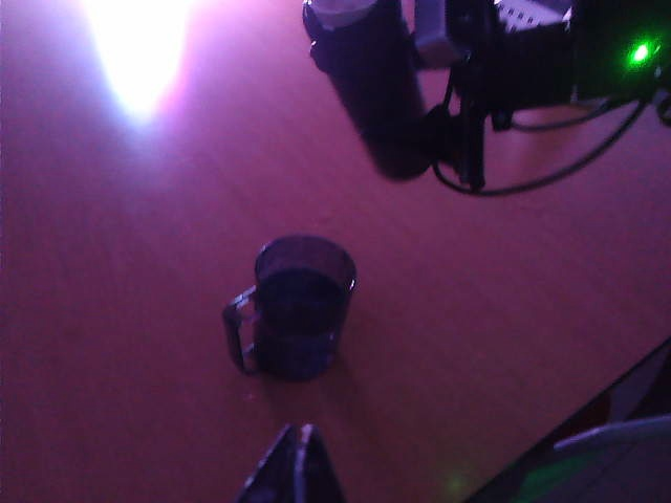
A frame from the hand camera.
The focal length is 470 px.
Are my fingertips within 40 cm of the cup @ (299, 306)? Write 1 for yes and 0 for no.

1

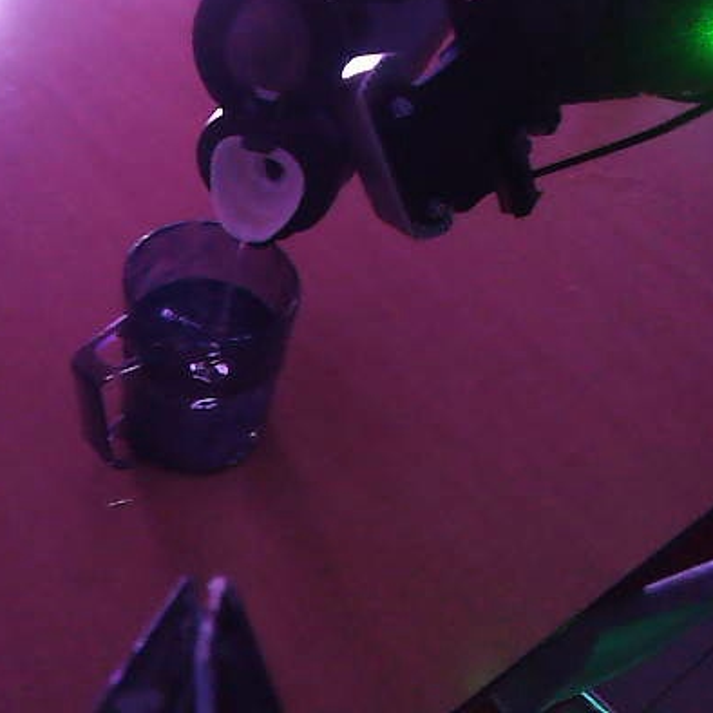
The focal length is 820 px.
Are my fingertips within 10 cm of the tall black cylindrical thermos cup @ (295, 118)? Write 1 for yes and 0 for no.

0

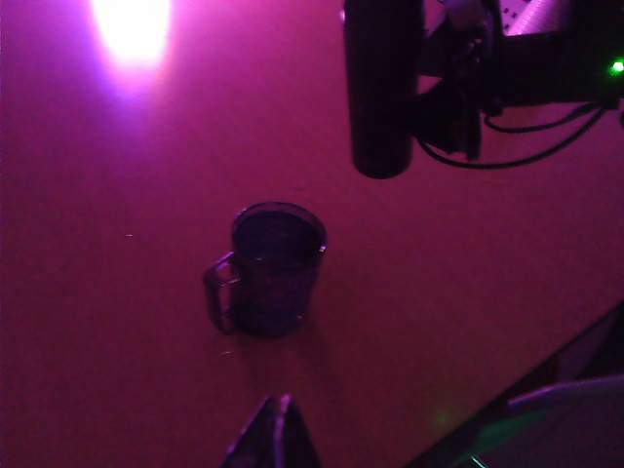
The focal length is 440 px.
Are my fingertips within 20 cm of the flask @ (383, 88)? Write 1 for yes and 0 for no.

0

